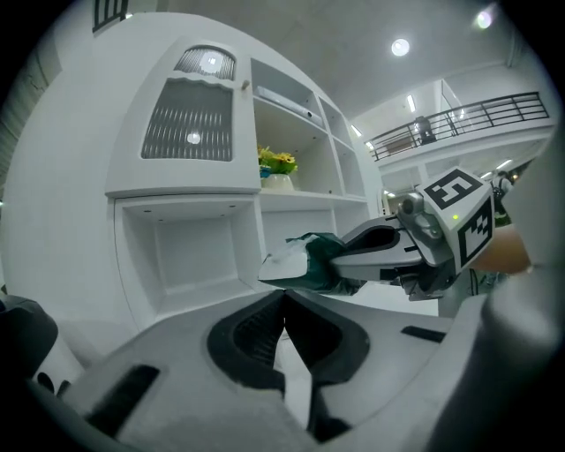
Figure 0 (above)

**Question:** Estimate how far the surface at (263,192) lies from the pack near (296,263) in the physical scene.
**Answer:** About 20.4 cm.

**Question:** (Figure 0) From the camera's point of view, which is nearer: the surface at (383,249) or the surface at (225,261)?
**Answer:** The surface at (383,249).

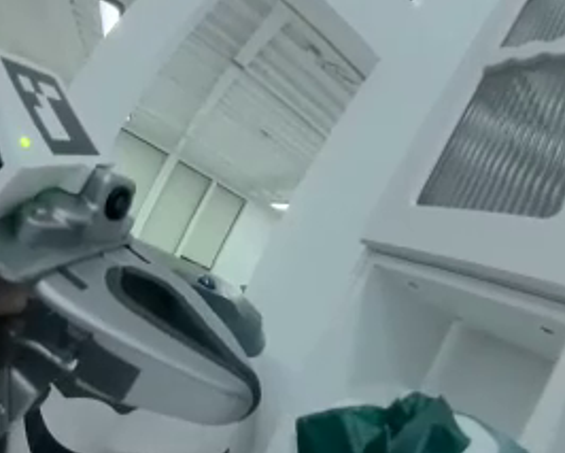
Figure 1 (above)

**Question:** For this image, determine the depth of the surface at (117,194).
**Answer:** About 17.4 cm.

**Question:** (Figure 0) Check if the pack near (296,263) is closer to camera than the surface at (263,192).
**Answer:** Yes.

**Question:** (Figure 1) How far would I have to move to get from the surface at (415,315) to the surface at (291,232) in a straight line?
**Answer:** About 88.4 cm.

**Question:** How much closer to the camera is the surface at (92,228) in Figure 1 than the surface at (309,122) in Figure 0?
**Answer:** 29.3 cm.

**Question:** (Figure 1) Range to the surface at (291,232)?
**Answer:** About 129.6 cm.

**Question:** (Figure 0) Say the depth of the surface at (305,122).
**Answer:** About 44.9 cm.

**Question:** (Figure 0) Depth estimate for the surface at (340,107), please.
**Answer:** About 327.4 cm.

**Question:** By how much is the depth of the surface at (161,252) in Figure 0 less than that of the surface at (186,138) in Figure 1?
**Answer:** 461.6 cm.

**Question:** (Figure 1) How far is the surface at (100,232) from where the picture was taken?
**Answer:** About 16.8 cm.

